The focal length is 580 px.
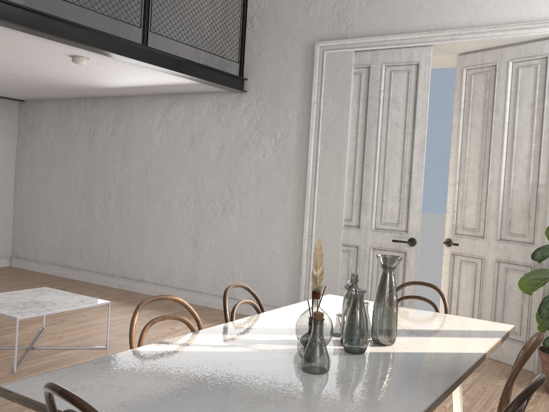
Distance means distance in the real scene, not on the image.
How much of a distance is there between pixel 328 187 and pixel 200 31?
251 centimetres

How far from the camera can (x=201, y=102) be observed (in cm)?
676

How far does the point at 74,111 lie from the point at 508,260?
19.3ft

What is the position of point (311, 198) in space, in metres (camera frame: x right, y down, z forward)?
(0.38, -0.08, 5.96)

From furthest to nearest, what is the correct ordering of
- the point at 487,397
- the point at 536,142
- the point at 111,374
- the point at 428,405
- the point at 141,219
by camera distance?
the point at 141,219
the point at 536,142
the point at 487,397
the point at 111,374
the point at 428,405

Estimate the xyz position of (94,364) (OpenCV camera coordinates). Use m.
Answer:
(-0.62, 0.55, 2.02)

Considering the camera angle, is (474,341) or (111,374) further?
(474,341)

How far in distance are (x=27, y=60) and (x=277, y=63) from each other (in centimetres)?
247

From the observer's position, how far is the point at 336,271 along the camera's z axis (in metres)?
5.82

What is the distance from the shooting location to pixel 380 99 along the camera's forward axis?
558 cm

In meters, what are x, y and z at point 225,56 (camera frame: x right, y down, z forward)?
(-0.56, -1.70, 6.57)

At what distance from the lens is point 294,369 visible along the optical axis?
2.09m

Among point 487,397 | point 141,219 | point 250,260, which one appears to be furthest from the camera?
point 141,219

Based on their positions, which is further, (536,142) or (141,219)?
(141,219)

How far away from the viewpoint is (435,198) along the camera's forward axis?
46.3m

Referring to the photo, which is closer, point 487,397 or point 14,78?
point 487,397

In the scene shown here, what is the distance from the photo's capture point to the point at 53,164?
26.9ft

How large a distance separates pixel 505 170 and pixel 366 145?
4.27 ft

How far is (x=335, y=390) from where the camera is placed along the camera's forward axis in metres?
1.90

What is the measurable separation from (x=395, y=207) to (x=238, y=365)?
12.2 ft

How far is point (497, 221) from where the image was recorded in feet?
17.0

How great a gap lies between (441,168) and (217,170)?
4165 centimetres

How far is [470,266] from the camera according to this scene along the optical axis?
213 inches
